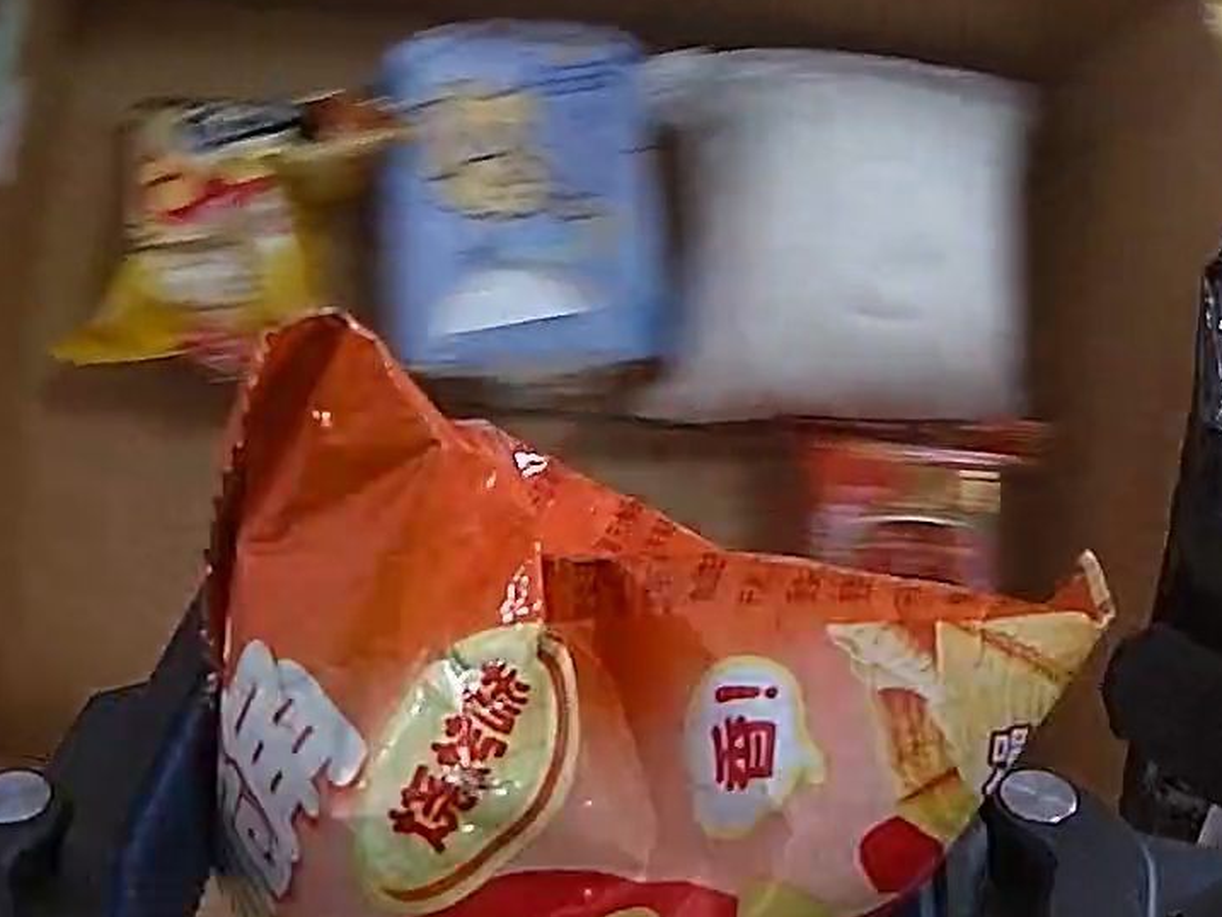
Q: To move the view from the red packet at (x=904, y=507) over to the pale blue packet at (x=520, y=217), should the camera pan right or left?
A: left
Q: In the camera image, which one lacks the other on its left side: the red packet at (x=904, y=507) or the pale blue packet at (x=520, y=217)?
A: the pale blue packet
Q: If you stood in front of the camera looking at it, would the white soft pack at (x=853, y=217) be on your right?
A: no
Q: Is a left pan the correct fix for the small yellow snack bag at (x=205, y=251) being off-centre?
A: yes
